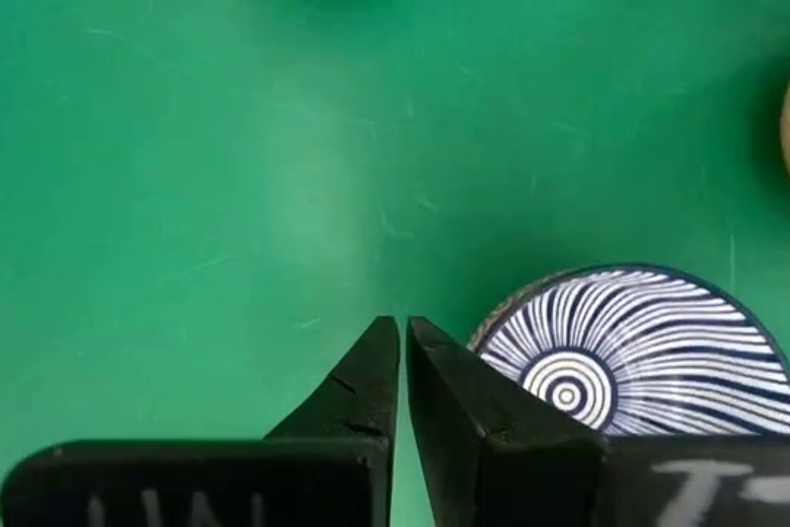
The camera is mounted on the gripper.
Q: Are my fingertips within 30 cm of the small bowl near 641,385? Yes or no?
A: Yes
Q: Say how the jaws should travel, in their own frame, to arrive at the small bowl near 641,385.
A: 8.9 cm right, 4.5 cm down, 5.1 cm forward
